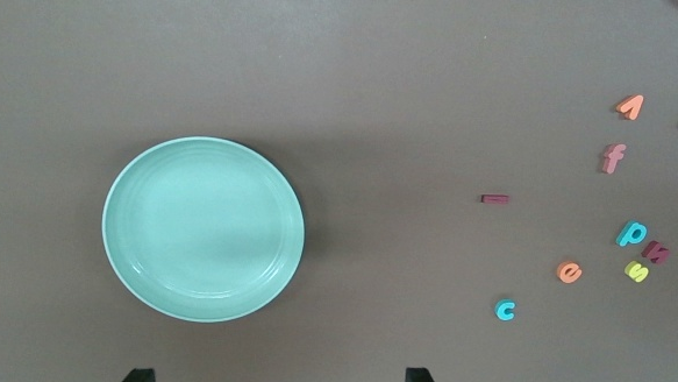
The arm's lateral step to align the jaws with the green plate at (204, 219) is 99 mm left.
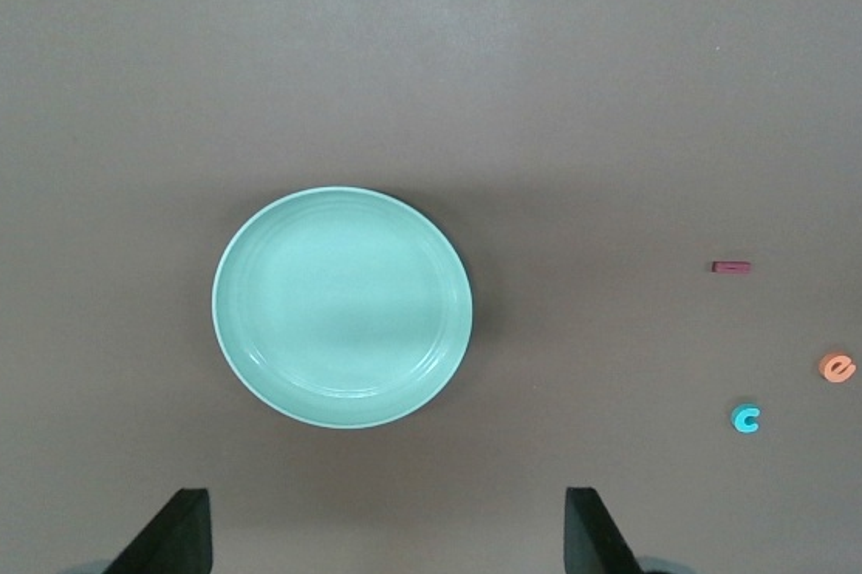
The arm's lateral step to align the jaws with the green plate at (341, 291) is 58 mm left.
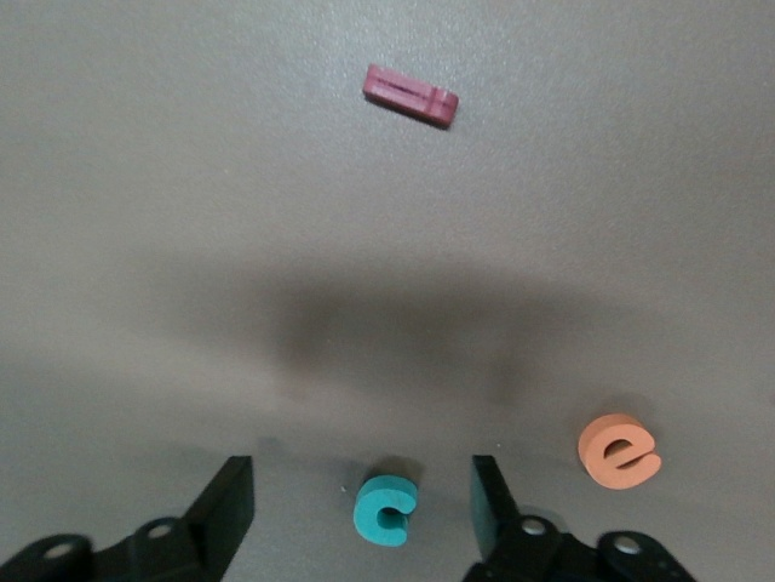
The arm's lateral step to align the jaws with the curled orange letter is 89 mm right.
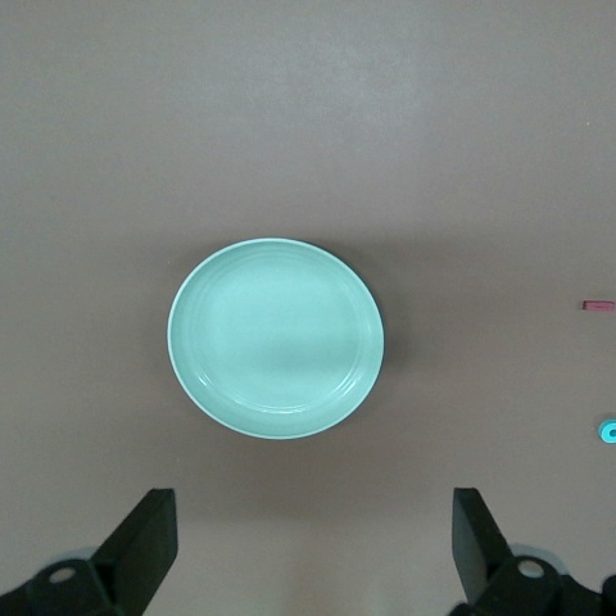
The arm's lateral step to align the jaws with the green plate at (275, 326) is 58 mm left.
